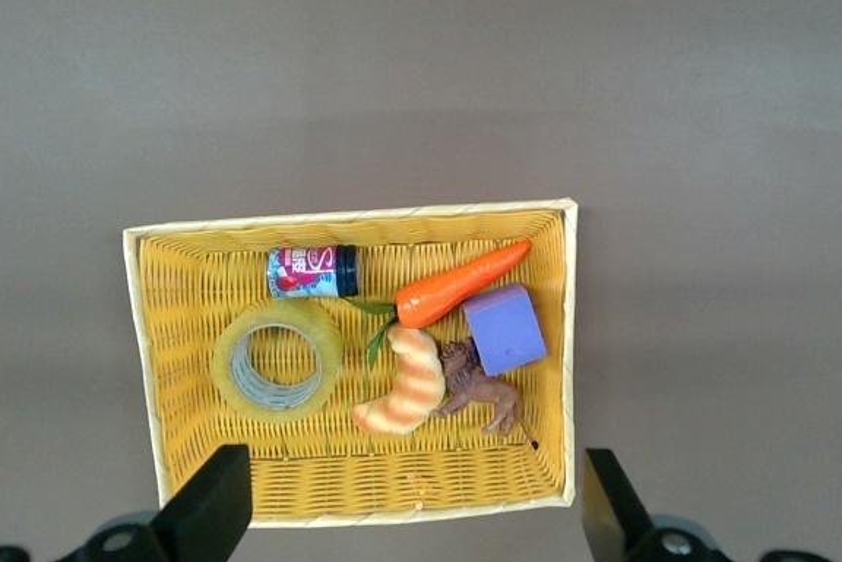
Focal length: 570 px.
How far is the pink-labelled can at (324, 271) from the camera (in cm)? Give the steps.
Physical size ≈ 7.8 cm
Edge pixels: (268, 273), (357, 270)
Size in the image = √((357 − 268)² + (273 − 270)²) = 89 px
Distance from the camera = focal length × physical size ÷ size in the image = 570 × 7.8 ÷ 89 = 50.0 cm
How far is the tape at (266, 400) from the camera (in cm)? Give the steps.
Physical size ≈ 11.3 cm
Edge pixels: (214, 361), (341, 361)
Size in the image = 341 − 214 = 127 px
Distance from the camera = focal length × physical size ÷ size in the image = 570 × 11.3 ÷ 127 = 50.7 cm
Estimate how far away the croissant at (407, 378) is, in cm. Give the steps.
Physical size ≈ 10.3 cm
Edge pixels: (384, 432), (427, 336)
Size in the image = √((427 − 384)² + (432 − 336)²) = 105 px
Distance from the camera = focal length × physical size ÷ size in the image = 570 × 10.3 ÷ 105 = 55.9 cm
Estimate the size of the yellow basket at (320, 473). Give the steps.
Physical size ≈ 38.0 cm
Edge pixels: (144, 382), (572, 354)
Size in the image = √((572 − 144)² + (382 − 354)²) = 429 px
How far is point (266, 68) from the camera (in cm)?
52.1
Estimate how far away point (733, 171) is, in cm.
56.1
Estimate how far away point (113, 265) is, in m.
0.539
